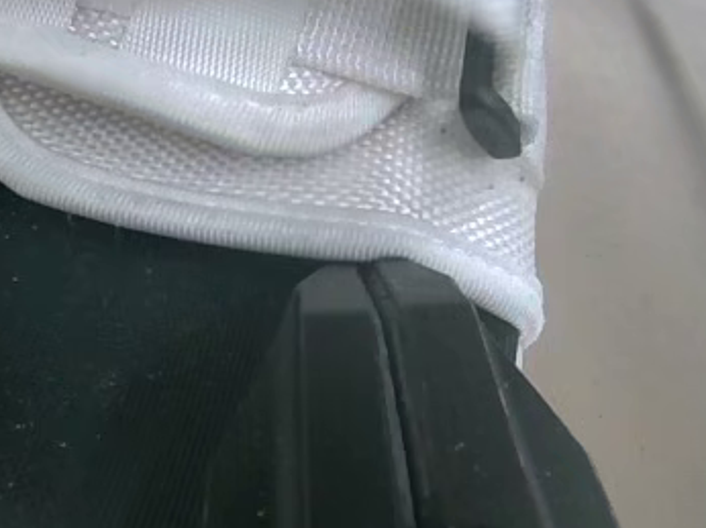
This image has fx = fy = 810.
Could you check if the spot at pixel (313,231) is closer to the camera than 0.13 m? Answer yes or no.
=> yes
how far away is the spot at pixel (66,249) from the camera in this shot
(in m) Round it.
=> 0.10 m
checking depth order, the spot at pixel (213,492) or the spot at pixel (103,176) nearer the camera?
=> the spot at pixel (213,492)
Depth estimate for the spot at pixel (458,255), please. (in m) Round it.
=> 0.10 m
Can you see whether the spot at pixel (343,374) or the spot at pixel (356,247) is farther from the camera?
=> the spot at pixel (356,247)
